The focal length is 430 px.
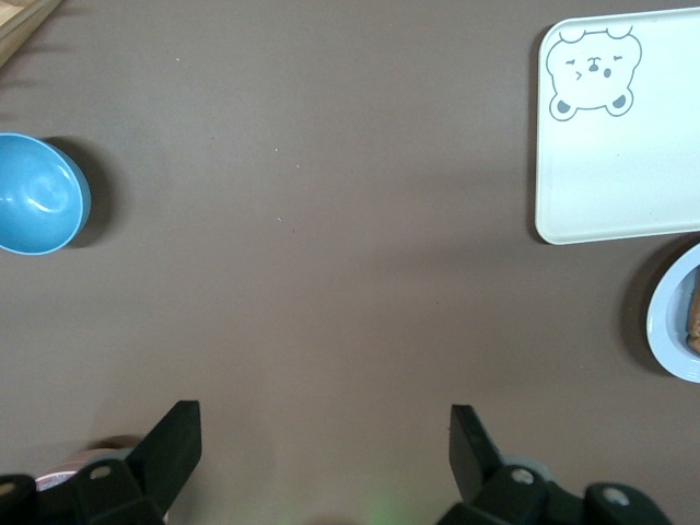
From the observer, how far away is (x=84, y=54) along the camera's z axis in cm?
48.3

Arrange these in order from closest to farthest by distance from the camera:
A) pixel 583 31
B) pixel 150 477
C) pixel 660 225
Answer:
pixel 150 477 < pixel 583 31 < pixel 660 225

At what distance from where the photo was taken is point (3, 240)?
1.599ft

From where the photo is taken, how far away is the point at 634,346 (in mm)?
610

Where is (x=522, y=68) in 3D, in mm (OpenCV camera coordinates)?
(203, -240, 508)

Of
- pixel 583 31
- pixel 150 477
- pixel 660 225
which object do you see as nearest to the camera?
pixel 150 477

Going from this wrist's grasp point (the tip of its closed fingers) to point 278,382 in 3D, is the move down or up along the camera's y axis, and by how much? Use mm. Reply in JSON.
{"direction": "down", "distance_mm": 101}

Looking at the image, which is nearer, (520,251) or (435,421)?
(520,251)

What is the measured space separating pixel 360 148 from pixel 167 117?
0.234 m

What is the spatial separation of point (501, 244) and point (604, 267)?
0.496 feet

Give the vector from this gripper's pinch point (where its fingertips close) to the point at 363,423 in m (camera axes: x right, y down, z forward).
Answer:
(0.025, 0.169, 0.459)

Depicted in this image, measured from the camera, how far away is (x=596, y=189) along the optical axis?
0.548m

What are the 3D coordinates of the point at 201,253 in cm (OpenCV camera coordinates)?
(-19.7, -1.8, 54.9)

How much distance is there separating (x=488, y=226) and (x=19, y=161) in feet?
1.876

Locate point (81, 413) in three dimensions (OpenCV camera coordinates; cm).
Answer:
(-38.9, 21.0, 60.1)

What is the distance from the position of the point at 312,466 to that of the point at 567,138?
581 millimetres

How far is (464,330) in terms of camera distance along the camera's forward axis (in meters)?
0.592

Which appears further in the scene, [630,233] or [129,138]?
[630,233]

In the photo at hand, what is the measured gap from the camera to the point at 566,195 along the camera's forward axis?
1.799 ft

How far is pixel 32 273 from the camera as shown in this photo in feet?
1.791

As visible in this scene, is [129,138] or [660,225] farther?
[660,225]

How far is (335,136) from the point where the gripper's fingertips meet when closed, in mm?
418

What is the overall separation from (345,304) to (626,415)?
0.465 meters

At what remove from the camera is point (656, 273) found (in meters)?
0.583

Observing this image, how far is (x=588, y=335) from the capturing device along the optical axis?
602 mm

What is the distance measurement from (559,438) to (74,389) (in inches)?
28.15

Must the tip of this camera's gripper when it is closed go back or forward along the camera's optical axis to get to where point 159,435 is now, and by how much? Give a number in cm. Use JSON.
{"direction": "back", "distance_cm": 4.1}
